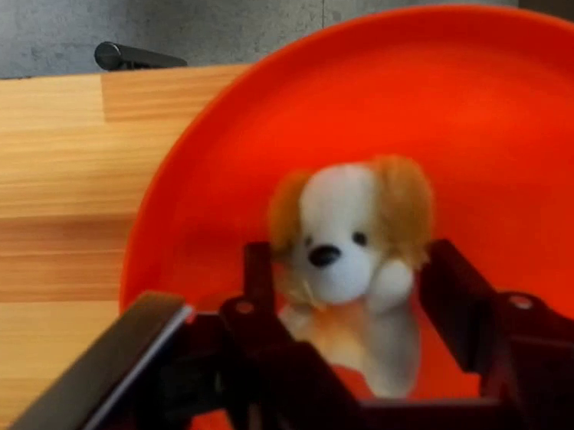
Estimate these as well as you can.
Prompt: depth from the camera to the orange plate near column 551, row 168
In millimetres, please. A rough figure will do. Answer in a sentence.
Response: The camera sees the orange plate near column 551, row 168 at a depth of 167 mm.

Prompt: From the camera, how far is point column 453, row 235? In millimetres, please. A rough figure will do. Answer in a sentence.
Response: The distance from the camera to point column 453, row 235 comes out to 174 mm.

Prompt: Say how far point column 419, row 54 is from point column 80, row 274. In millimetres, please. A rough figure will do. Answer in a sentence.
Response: Measured point to point, point column 419, row 54 and point column 80, row 274 are 126 mm apart.

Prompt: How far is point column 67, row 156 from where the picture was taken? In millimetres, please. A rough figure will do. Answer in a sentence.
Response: Point column 67, row 156 is at a depth of 174 mm.

